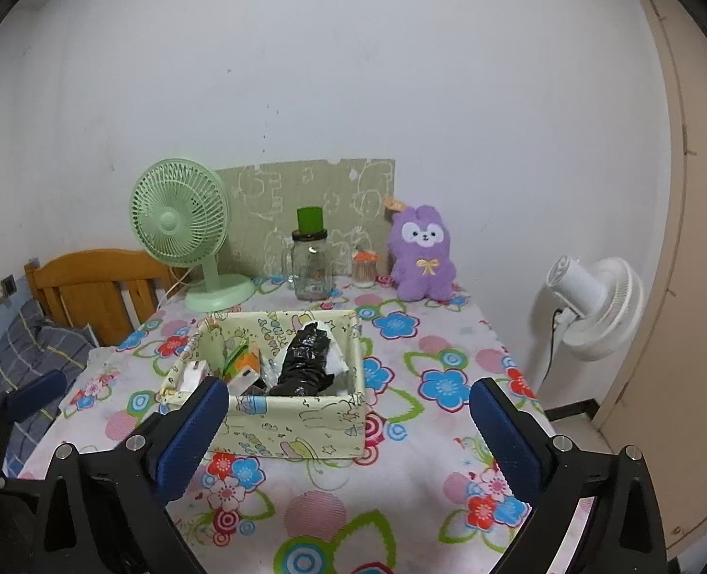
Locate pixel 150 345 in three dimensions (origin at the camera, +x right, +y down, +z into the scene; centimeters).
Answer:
(-37.9, 10.7, 44.7)

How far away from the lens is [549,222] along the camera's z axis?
2.197ft

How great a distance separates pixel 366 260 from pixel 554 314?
49.1 centimetres

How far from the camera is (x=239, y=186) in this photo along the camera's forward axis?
0.64 meters

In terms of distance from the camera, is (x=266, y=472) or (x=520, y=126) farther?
(x=520, y=126)

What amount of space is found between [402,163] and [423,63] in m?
0.26

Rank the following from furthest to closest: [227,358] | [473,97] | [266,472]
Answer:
[473,97] → [227,358] → [266,472]

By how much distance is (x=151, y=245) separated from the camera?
464 mm

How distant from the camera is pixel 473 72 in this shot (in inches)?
20.56

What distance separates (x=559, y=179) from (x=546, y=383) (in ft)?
2.50

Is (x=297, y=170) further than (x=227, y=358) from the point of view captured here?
Yes

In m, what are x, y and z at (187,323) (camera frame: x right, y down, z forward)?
(-0.334, 0.071, 0.524)

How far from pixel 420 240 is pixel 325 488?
1.601ft

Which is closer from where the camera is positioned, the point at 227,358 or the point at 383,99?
the point at 227,358

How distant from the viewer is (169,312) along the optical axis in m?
0.56

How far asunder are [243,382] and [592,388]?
1.43 meters

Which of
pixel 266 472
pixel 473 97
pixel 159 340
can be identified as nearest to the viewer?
pixel 266 472

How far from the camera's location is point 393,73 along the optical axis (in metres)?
0.54

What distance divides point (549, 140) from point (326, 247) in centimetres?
64.9

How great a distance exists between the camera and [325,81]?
544mm

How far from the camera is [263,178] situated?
0.64 meters

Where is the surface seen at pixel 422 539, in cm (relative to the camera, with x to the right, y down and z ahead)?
(6.1, 21.7, 18.0)

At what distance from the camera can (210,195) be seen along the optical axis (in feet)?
1.48
